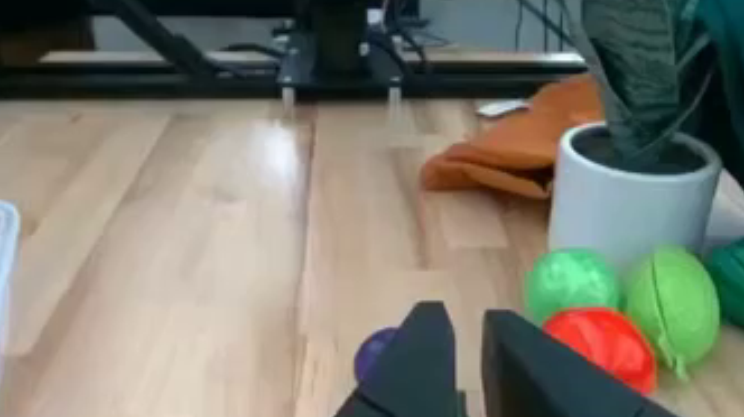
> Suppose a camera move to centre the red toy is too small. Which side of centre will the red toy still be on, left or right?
right
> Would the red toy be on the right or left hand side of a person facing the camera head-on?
left
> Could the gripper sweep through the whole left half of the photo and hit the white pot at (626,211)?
no
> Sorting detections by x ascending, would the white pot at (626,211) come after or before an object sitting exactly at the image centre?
after
